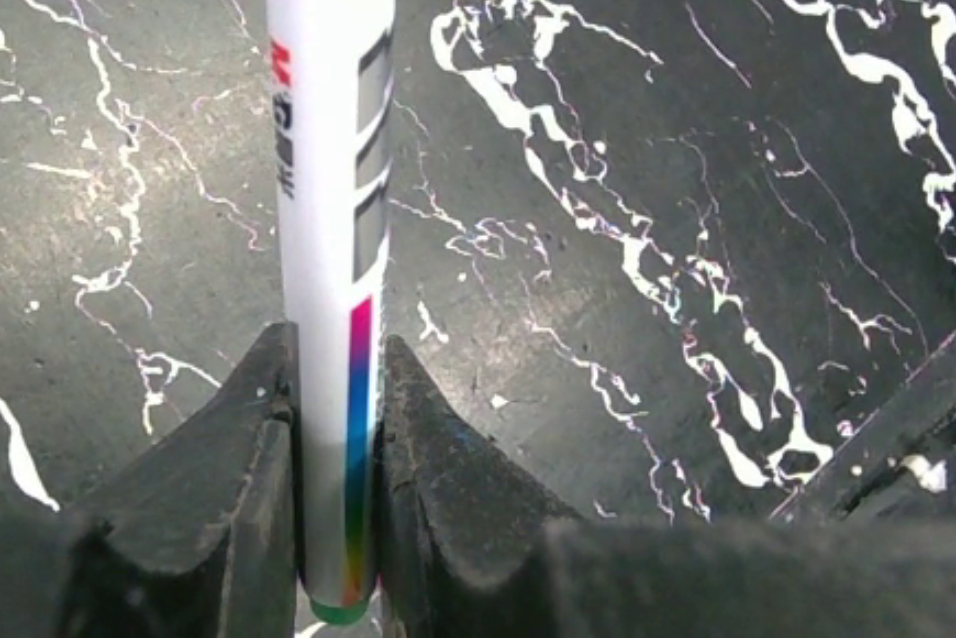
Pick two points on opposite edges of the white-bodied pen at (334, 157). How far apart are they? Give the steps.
True span: about 1.0 cm
Edge pixels: (278, 157), (390, 157)
Span in pixels = 390 - 278 = 112 px
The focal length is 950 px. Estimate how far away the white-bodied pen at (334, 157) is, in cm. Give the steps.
Depth = focal length * true span / span in pixels = 950 * 1.0 / 112 = 8.5 cm
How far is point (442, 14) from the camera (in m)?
0.33
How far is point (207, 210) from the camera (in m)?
0.30
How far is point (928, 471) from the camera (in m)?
0.36
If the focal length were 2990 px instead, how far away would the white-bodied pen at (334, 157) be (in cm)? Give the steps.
Depth = focal length * true span / span in pixels = 2990 * 1.0 / 112 = 26.7 cm
